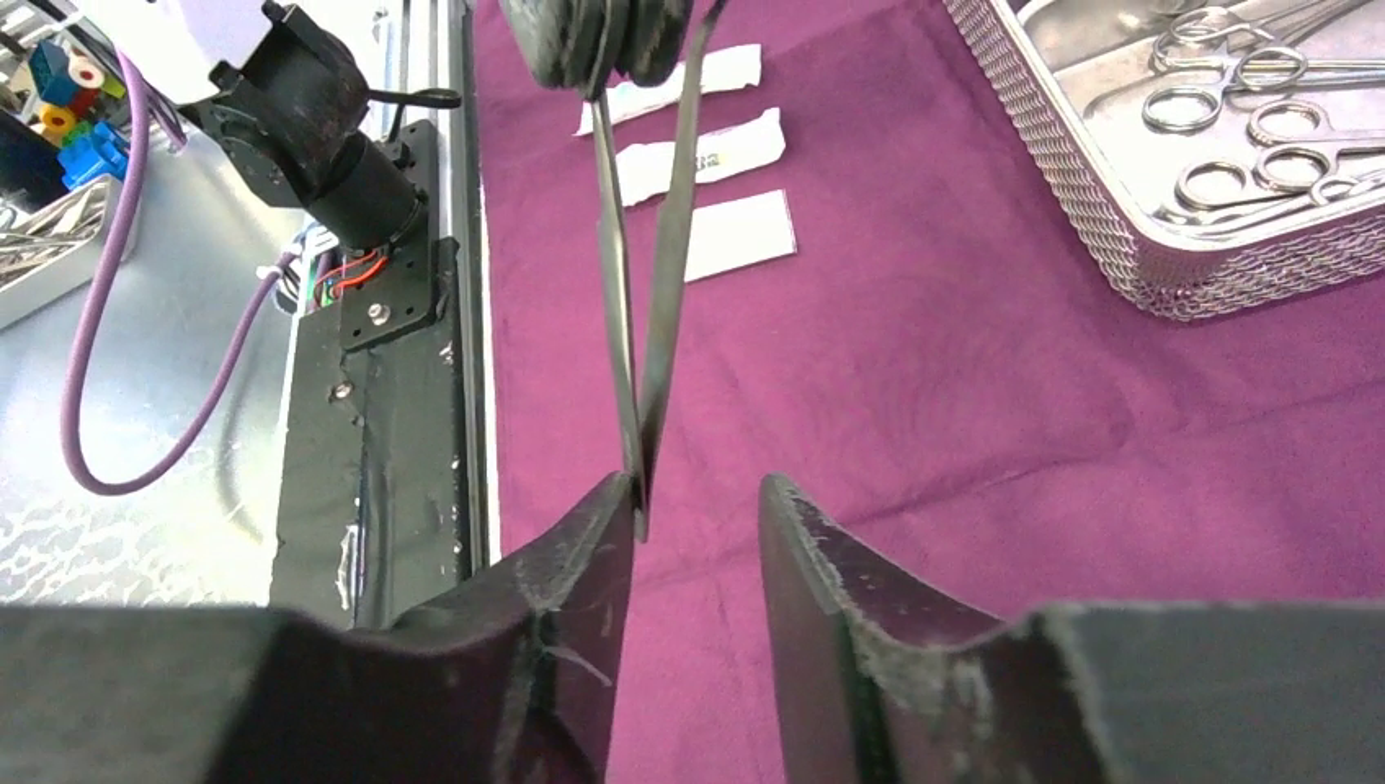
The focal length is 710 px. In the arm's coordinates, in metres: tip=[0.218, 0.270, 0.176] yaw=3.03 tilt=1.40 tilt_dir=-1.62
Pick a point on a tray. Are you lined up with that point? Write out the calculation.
Tray: at (1286, 253)
Spot straight below the gripper: (827, 635)
Gap right in the picture: about 0.183 m
Gap up in the picture: about 0.112 m
Picture right, in the arm's axes = (cos(yaw), sin(yaw)) = (cos(3.03), sin(3.03)) = (-0.994, 0.111)
Picture up, in the arm's axes = (-sin(yaw), cos(yaw)) = (-0.111, -0.994)
Move = gap right * picture right + gap up * picture up = 0.183 * (-0.994, 0.111) + 0.112 * (-0.111, -0.994) = (-0.194, -0.091) m
New position = tip + move = (0.218, 0.270) + (-0.194, -0.091) = (0.024, 0.179) m
Distance to move = sqrt((-0.194)^2 + (-0.091)^2) = 0.214 m
Lined up (within 0.02 m)? 0.214 >= 0.02, so no
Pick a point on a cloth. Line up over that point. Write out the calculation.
Cloth: at (1070, 448)
Spot straight below the gripper: (827, 635)
Gap right in the picture: about 0.106 m
Gap up in the picture: about 0.067 m
Picture right, in the arm's axes = (cos(yaw), sin(yaw)) = (cos(3.03), sin(3.03)) = (-0.994, 0.111)
Picture up, in the arm's axes = (-sin(yaw), cos(yaw)) = (-0.111, -0.994)
Move = gap right * picture right + gap up * picture up = 0.106 * (-0.994, 0.111) + 0.067 * (-0.111, -0.994) = (-0.113, -0.055) m
New position = tip + move = (0.218, 0.270) + (-0.113, -0.055) = (0.105, 0.215) m
Distance to move = sqrt((-0.113)^2 + (-0.055)^2) = 0.126 m
Lined up before moving (within 0.02 m)? 0.126 >= 0.02, so no
